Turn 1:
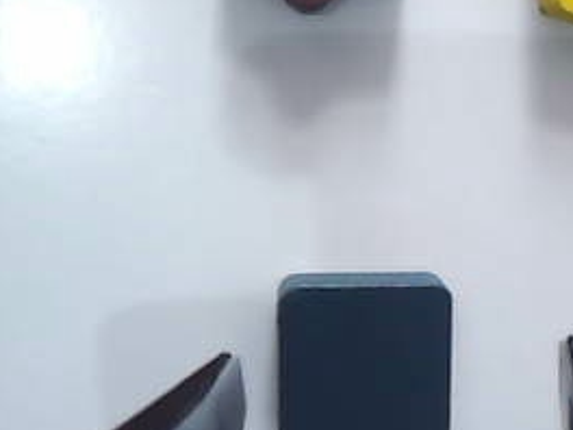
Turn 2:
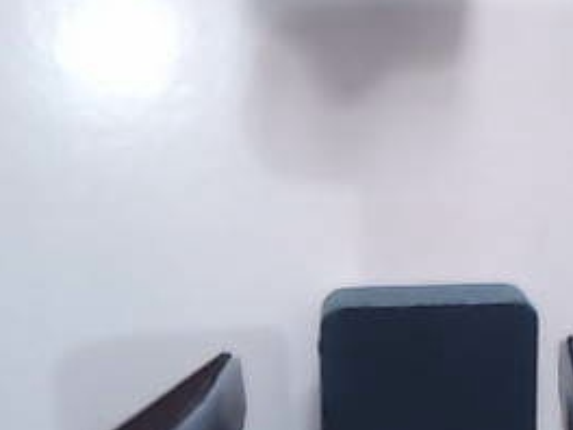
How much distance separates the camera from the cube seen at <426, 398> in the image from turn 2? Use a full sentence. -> Relative to the camera, the cube seen at <426, 398> in the image from turn 2 sits at a depth of 15.0cm.
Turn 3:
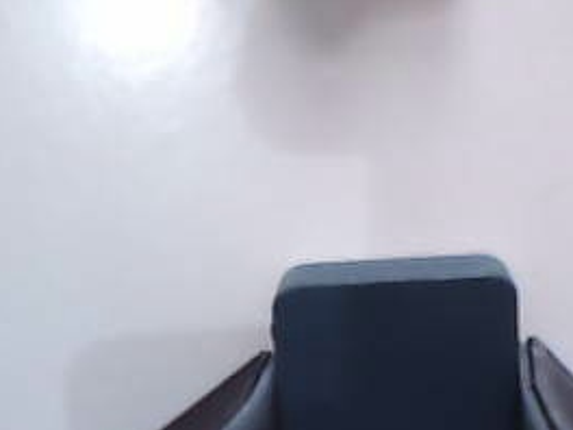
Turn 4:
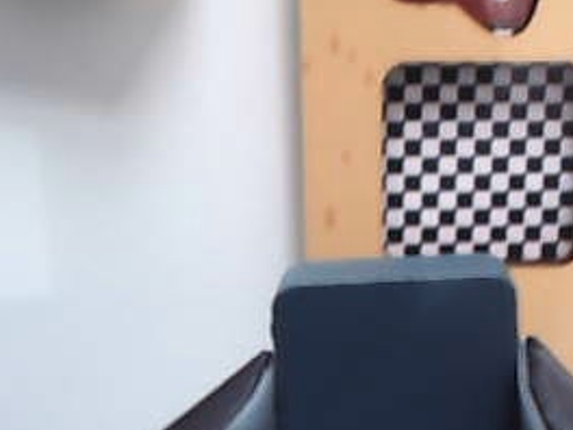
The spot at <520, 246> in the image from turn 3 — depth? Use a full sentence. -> In camera coordinates, the spot at <520, 246> in the image from turn 3 has a depth of 14.5cm.
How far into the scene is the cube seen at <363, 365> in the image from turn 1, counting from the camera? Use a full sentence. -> The scene depth at the cube seen at <363, 365> in the image from turn 1 is 19.2cm.
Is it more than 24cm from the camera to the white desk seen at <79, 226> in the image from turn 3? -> nope
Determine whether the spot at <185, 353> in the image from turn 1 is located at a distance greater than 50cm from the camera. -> nope
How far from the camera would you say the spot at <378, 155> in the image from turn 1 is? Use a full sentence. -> Seen from the camera, the spot at <378, 155> in the image from turn 1 lies at a depth of 20.2cm.
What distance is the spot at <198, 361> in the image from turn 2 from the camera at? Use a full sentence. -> Seen from the camera, the spot at <198, 361> in the image from turn 2 lies at a depth of 16.8cm.
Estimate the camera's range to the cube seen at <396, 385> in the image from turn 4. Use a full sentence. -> The cube seen at <396, 385> in the image from turn 4 sits 11.5cm from the camera.
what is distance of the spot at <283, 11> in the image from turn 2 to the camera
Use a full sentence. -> The camera sees the spot at <283, 11> in the image from turn 2 at a depth of 15.9cm.
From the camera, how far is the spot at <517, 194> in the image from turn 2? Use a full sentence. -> Relative to the camera, the spot at <517, 194> in the image from turn 2 sits at a depth of 16.0cm.
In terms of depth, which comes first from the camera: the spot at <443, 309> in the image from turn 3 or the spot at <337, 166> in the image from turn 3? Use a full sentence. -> Of the spot at <443, 309> in the image from turn 3 and the spot at <337, 166> in the image from turn 3, the camera is closer to the spot at <443, 309> in the image from turn 3.
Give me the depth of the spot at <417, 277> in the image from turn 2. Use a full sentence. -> The depth of the spot at <417, 277> in the image from turn 2 is 16.3cm.
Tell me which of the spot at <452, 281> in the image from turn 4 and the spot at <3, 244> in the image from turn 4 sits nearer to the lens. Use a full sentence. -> Between the spot at <452, 281> in the image from turn 4 and the spot at <3, 244> in the image from turn 4, the lens is nearest to the spot at <452, 281> in the image from turn 4.
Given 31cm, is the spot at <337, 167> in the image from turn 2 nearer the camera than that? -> yep
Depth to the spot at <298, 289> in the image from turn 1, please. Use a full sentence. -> The range from the camera to the spot at <298, 289> in the image from turn 1 is 19.0cm.
